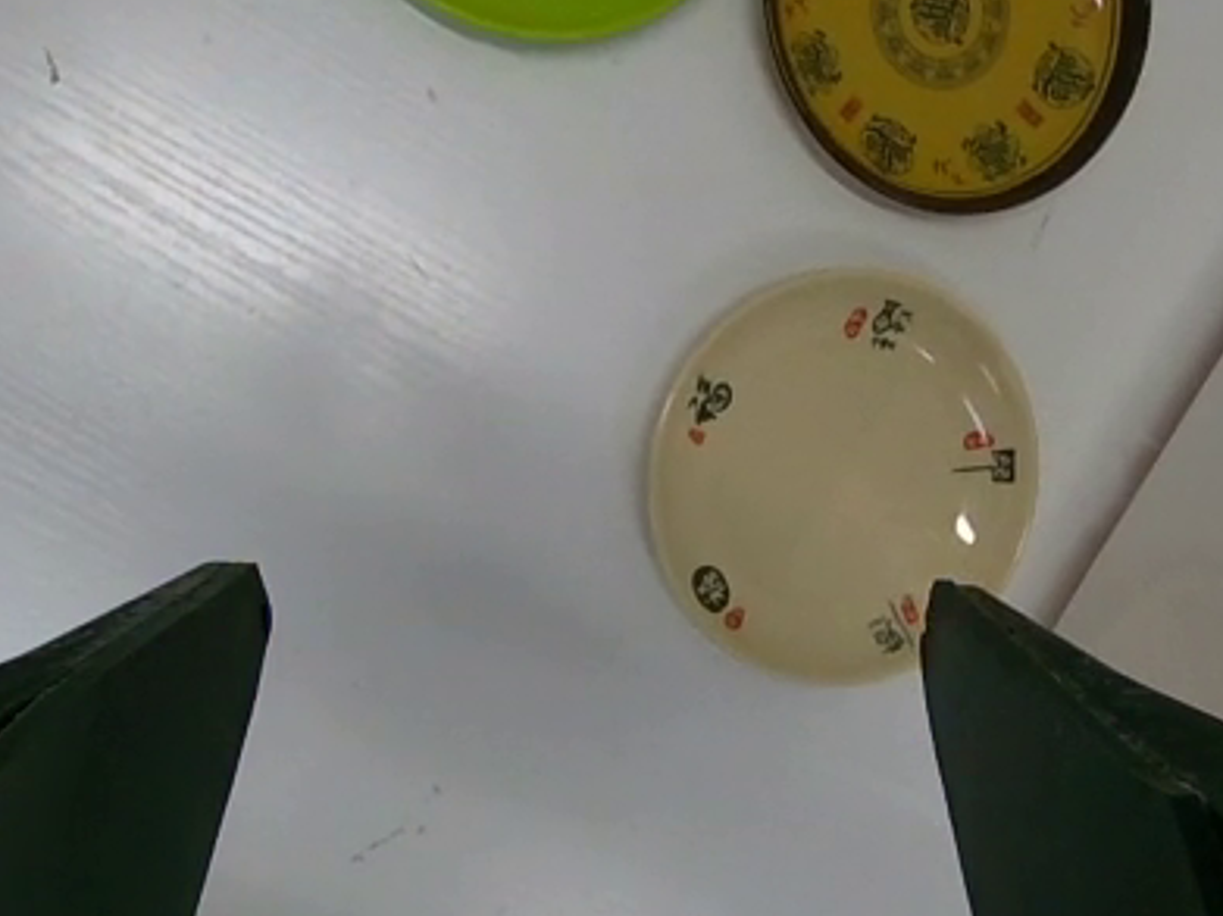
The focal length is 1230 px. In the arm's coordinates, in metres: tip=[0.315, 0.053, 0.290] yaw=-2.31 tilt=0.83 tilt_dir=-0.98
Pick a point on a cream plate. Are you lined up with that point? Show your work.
Cream plate: at (846, 442)
Where the gripper would land if lowered vertically: (409, 444)
Offset right in the image ≈ 0.158 m
Offset up in the image ≈ 0.000 m
Image right, in the arm's axes = (cos(yaw), sin(yaw)) = (cos(-2.31), sin(-2.31)) = (-0.674, -0.739)
Image up, in the arm's axes = (-sin(yaw), cos(yaw)) = (0.739, -0.674)
Move = offset right × image right + offset up × image up = 0.158 × (-0.674, -0.739) + 0.000 × (0.739, -0.674) = (-0.106, -0.117) m
New position = tip + move = (0.315, 0.053) + (-0.106, -0.117) = (0.209, -0.064) m
Distance to move = √((-0.106)² + (-0.117)²) = 0.158 m
Lined up (within 0.02 m)? 0.158 ≥ 0.02, so no
